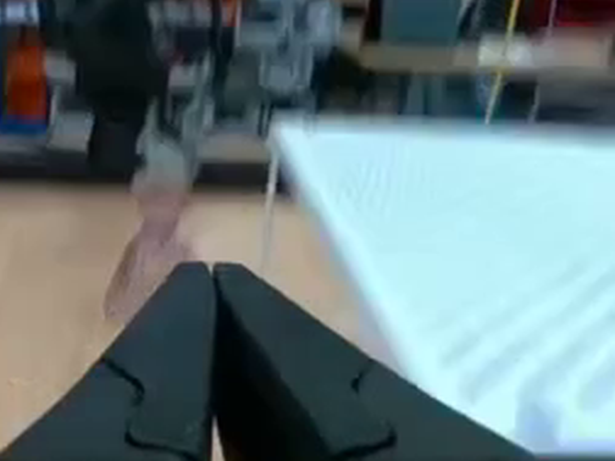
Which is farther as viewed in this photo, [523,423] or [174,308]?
[523,423]

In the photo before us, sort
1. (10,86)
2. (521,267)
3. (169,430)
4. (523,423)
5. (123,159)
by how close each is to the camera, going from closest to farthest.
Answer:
1. (169,430)
2. (523,423)
3. (521,267)
4. (123,159)
5. (10,86)

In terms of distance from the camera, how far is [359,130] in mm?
489

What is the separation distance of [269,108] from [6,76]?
99.0 centimetres

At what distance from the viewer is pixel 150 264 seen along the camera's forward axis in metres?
0.506

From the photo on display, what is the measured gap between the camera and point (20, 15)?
1.779 feet

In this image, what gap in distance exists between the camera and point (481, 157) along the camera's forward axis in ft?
1.505

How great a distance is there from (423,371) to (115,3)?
38.4 centimetres

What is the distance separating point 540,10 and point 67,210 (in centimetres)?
413.5

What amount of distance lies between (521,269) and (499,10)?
2.708 meters

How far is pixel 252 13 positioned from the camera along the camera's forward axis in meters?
2.264

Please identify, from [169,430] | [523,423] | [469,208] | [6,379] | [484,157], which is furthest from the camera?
[484,157]

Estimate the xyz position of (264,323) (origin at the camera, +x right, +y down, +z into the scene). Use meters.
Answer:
(-0.005, 0.010, 0.086)

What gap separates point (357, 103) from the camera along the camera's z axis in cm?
297.9

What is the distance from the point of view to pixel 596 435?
0.699ft

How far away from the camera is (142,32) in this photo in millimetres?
553

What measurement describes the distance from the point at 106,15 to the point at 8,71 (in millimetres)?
2321

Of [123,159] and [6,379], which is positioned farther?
[123,159]

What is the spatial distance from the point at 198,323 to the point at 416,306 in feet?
0.623

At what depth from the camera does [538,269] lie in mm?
313

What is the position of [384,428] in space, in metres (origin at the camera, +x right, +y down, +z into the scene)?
(0.005, 0.015, 0.066)

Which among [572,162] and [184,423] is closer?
[184,423]

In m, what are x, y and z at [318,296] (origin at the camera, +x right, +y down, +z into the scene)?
(0.005, 0.046, 0.586)
